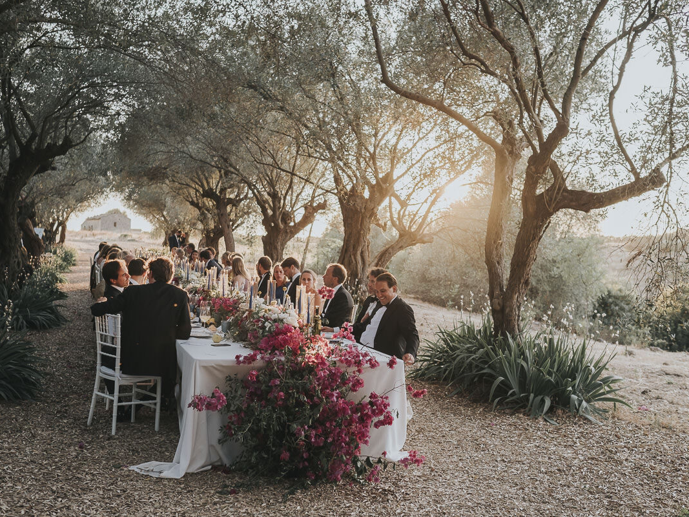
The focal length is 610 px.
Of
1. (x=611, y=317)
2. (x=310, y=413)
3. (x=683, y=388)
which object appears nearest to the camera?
(x=310, y=413)

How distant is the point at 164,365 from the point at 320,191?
15.5 m

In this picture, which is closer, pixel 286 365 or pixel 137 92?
pixel 286 365

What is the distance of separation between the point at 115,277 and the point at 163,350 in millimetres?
1735

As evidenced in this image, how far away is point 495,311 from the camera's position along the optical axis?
8.95 m

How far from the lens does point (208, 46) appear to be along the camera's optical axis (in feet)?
32.3

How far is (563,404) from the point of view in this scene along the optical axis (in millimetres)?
7602

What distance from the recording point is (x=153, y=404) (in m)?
6.21

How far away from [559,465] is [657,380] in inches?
255

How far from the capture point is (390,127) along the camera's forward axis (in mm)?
13364

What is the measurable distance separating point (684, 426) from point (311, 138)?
27.9 ft

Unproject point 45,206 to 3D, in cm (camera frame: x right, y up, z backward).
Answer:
(-1796, 312, -3611)

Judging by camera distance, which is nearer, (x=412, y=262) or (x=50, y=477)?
(x=50, y=477)

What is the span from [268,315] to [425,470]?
196cm

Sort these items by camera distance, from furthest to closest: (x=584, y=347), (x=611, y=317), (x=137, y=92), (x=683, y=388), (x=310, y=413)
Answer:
(x=611, y=317) → (x=137, y=92) → (x=683, y=388) → (x=584, y=347) → (x=310, y=413)

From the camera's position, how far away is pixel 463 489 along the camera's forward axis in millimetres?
4970

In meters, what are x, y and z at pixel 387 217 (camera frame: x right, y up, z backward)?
(1.34, 1.29, -19.23)

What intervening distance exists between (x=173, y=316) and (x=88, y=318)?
8770mm

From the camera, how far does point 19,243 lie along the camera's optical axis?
12.8m

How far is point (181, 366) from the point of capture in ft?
18.6

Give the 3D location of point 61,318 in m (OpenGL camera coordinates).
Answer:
(-5.84, -1.25, -12.43)

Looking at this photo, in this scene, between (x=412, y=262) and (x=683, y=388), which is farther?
(x=412, y=262)

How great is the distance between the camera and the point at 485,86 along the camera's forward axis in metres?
10.4
